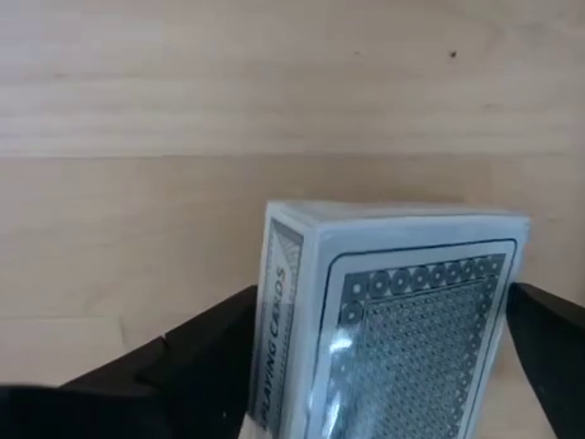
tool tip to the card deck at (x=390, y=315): 2.3cm
